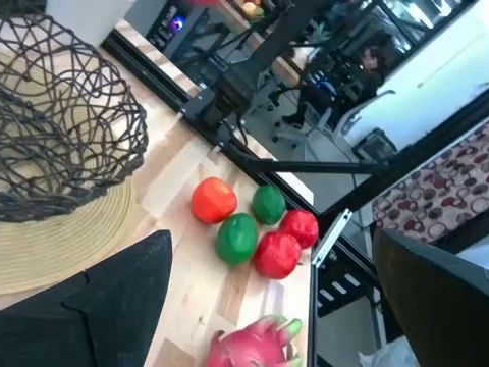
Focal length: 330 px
the green fruit at (237,230) lateral side: left
hand move to the pink dragon fruit at (250,348): 0.003 metres to the left, 0.230 metres down, 0.179 metres forward
distance camera to the green fruit at (237,230): 0.520 metres
